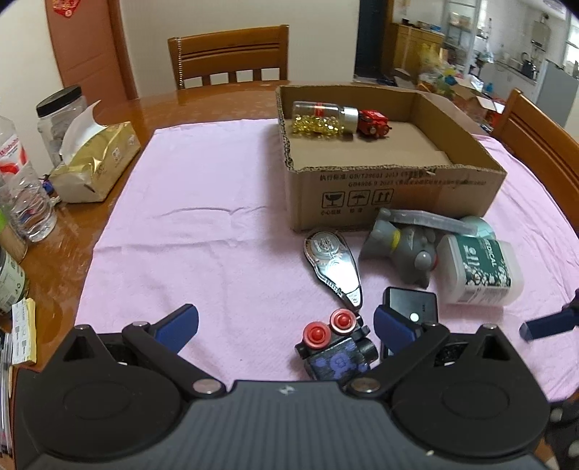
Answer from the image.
closer one (the surface at (x=223, y=261), the surface at (x=228, y=339)) = the surface at (x=228, y=339)
the surface at (x=408, y=50) depth (from camera) = 2676mm
the surface at (x=376, y=175) camera distance = 215mm
depth reading for the surface at (x=269, y=328) = 204mm
the surface at (x=376, y=175) to the surface at (x=269, y=328) dist = 154mm
